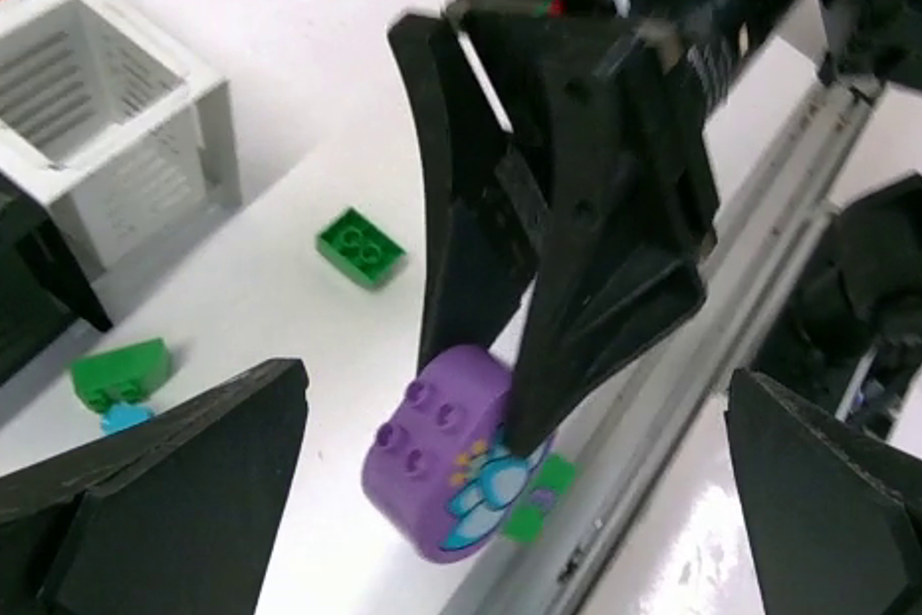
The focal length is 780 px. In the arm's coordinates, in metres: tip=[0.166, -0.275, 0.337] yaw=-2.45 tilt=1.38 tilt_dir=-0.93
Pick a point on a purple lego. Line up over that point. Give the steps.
Purple lego: pixel (445, 477)
Going straight down, the gripper lands at: (439, 492)
Error right in the image ~ 0.001 m
Error up in the image ~ 0.004 m
Image right, in the arm's axes = (cos(yaw), sin(yaw)) = (cos(-2.45), sin(-2.45)) = (-0.770, -0.638)
Image up, in the arm's axes = (-sin(yaw), cos(yaw)) = (0.638, -0.770)
Move = error right * image right + error up * image up = 0.001 * (-0.770, -0.638) + 0.004 * (0.638, -0.770) = (0.002, -0.004) m
Target = tip + move = (0.166, -0.275) + (0.002, -0.004) = (0.168, -0.279) m
Distance to move = sqrt(0.002**2 + (-0.004)**2) = 0.004 m
Lined up to begin with (within 0.02 m)? 0.004 < 0.02, so yes
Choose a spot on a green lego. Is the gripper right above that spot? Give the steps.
Green lego: pixel (121, 375)
Going straight down, the gripper lands at: (439, 492)
Error right in the image ~ -0.146 m
Error up in the image ~ 0.099 m
Image right, in the arm's axes = (cos(yaw), sin(yaw)) = (cos(-2.45), sin(-2.45)) = (-0.770, -0.638)
Image up, in the arm's axes = (-sin(yaw), cos(yaw)) = (0.638, -0.770)
Move = error right * image right + error up * image up = -0.146 * (-0.770, -0.638) + 0.099 * (0.638, -0.770) = (0.176, 0.017) m
Target = tip + move = (0.166, -0.275) + (0.176, 0.017) = (0.342, -0.258) m
Distance to move = sqrt(0.176**2 + 0.017**2) = 0.177 m
Lined up (within 0.02 m)? 0.177 >= 0.02, so no
